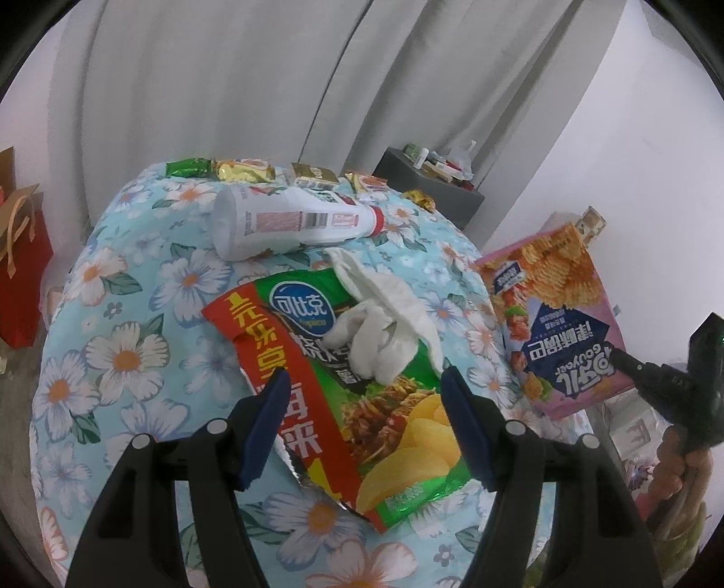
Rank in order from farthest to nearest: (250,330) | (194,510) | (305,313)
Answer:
(305,313) > (250,330) > (194,510)

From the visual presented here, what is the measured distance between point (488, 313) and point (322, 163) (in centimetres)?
98.8

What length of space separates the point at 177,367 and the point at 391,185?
1.255 m

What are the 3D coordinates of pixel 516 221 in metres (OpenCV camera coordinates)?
(0.965, -0.520, 1.503)

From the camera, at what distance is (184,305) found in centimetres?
18.1

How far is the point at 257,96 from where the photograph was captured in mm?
723

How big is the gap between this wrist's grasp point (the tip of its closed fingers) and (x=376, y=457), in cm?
5.3

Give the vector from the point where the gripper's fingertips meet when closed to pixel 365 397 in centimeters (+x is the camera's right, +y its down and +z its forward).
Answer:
(0.3, 2.6, 4.3)

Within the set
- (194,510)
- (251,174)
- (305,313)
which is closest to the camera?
(194,510)

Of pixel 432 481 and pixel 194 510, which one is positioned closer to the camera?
pixel 194 510

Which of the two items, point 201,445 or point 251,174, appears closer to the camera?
point 201,445

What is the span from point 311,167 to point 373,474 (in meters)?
0.427

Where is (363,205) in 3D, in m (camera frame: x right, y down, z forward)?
(0.002, -0.115, 0.310)

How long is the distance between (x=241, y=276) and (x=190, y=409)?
0.407 feet

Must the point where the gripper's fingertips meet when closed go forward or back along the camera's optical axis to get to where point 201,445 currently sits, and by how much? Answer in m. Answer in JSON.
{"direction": "back", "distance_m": 0.068}

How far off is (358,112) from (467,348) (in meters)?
1.019

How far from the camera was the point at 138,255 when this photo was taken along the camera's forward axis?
0.614 feet

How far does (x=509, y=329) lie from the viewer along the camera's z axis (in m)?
0.283

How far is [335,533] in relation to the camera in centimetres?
11.8

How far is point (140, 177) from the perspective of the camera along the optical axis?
268 mm

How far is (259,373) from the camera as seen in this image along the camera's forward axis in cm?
15.1

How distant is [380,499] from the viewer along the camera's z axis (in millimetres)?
131

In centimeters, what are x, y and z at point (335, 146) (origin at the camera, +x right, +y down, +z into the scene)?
(-10.8, -64.3, 100.5)

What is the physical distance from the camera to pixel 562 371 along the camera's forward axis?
22.8 cm

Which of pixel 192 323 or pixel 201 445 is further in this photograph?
pixel 192 323

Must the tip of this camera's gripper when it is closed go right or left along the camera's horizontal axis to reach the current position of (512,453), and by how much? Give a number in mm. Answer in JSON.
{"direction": "right", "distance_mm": 43}

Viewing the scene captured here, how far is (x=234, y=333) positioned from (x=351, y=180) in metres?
0.411
